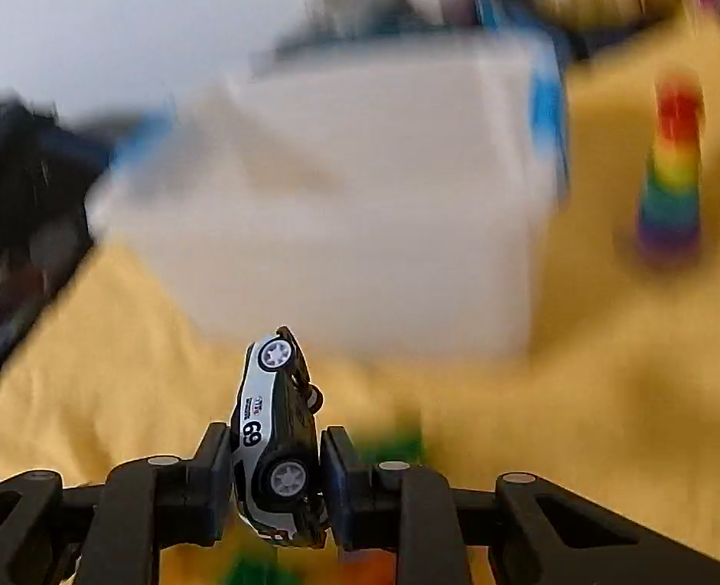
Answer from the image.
What distance separates the spot at pixel [484, 88] from the camera, in cm?
35.0 centimeters
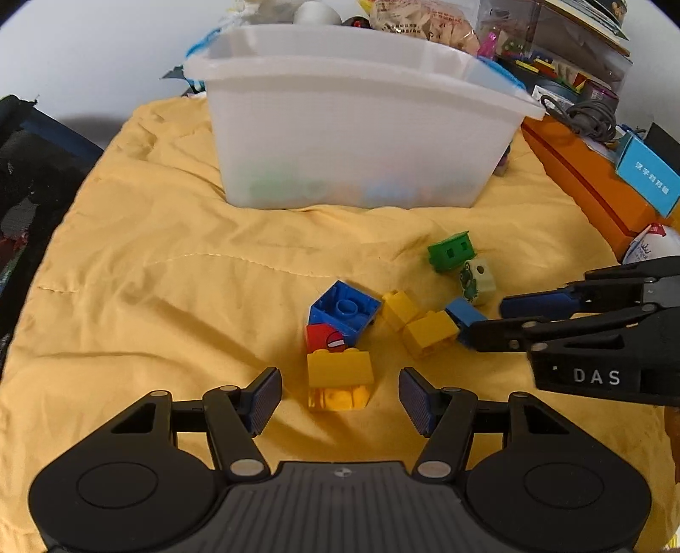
What distance separates the spot at pixel [546, 394] from the camera, in cm?
17.8 centimeters
